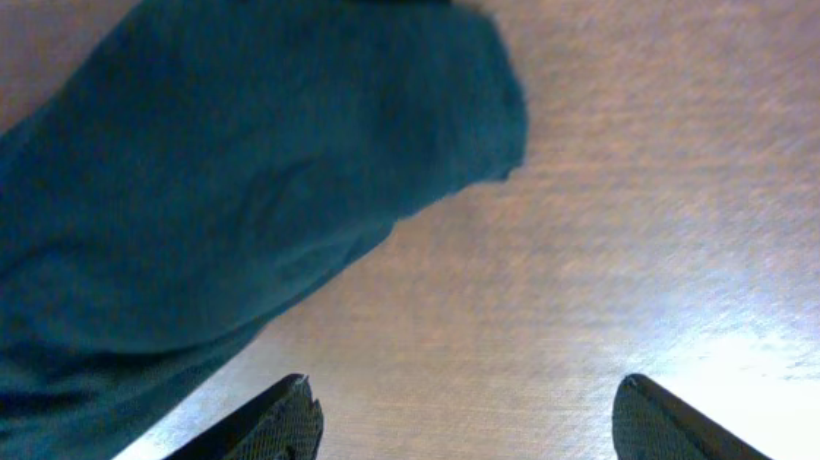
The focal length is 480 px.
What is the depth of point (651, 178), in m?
0.20
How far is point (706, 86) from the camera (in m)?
0.19
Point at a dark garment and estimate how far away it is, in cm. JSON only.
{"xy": [294, 101], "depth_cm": 20.5}
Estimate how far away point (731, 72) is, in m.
0.19
